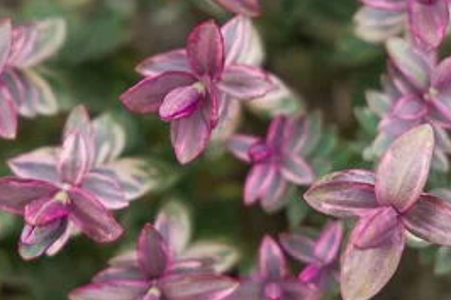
From the image, the width of the rosette of pink leaves at pixel (70, 187) is estimated at 3.3 centimeters.
Measured end to end, the purple-tinged leaf at pixel (406, 168) is approximately 1.8 centimeters.
To fit around the purple-tinged leaf at pixel (406, 168), the fingers should spread 1.1 centimeters.
Relative to the camera, the rosette of pink leaves at pixel (70, 187) sits at a depth of 34.9 centimeters.
